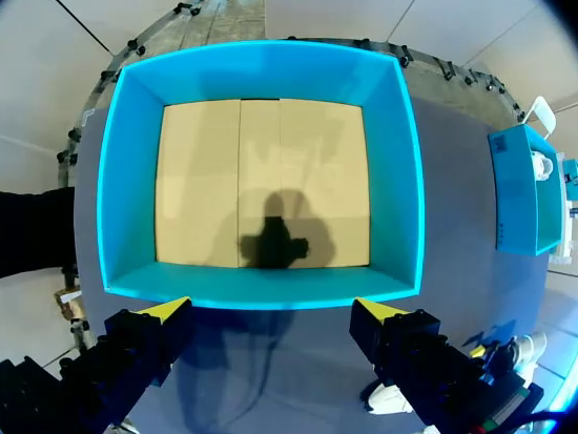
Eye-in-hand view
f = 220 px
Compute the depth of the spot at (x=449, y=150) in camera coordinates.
14.6 inches
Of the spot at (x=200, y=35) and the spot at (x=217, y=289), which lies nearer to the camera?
The spot at (x=217, y=289)
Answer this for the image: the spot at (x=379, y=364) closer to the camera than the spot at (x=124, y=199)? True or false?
True
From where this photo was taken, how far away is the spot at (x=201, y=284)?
9.6 inches
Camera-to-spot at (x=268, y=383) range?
13.5 inches
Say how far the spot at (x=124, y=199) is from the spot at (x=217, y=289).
6.8 inches
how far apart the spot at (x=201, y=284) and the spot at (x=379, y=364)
8.9 inches
